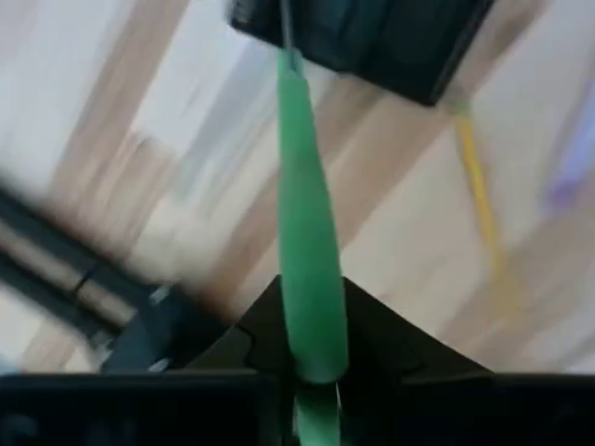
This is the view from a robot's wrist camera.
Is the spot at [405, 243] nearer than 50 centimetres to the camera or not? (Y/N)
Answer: Y.
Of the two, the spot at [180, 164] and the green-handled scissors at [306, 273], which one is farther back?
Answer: The spot at [180, 164].
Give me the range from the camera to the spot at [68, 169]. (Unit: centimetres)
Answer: Approx. 29.8 centimetres.
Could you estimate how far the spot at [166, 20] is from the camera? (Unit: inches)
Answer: Approx. 9.9 inches.
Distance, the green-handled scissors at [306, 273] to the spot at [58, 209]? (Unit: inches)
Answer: Approx. 12.2 inches.
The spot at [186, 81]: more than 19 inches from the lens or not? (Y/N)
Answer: N.
